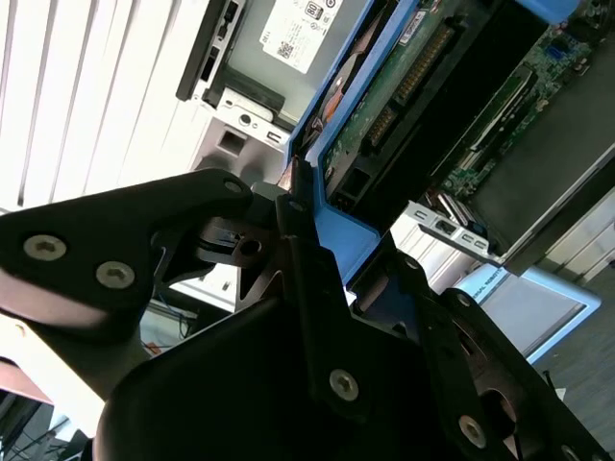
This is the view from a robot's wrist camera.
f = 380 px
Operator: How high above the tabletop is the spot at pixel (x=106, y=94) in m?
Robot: 0.000 meters
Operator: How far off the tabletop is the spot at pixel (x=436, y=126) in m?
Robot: 0.354 meters
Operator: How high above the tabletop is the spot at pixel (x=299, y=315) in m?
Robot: 0.419 meters
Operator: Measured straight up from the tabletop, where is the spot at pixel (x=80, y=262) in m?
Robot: 0.422 meters
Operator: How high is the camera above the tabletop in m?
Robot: 0.476 meters
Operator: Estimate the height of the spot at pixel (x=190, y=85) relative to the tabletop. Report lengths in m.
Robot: 0.170 meters
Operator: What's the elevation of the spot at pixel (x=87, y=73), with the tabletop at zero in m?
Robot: 0.000 meters
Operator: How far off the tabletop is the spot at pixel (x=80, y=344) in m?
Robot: 0.430 meters
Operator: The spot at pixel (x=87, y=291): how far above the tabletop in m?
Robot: 0.427 meters
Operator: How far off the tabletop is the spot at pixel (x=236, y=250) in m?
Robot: 0.386 meters
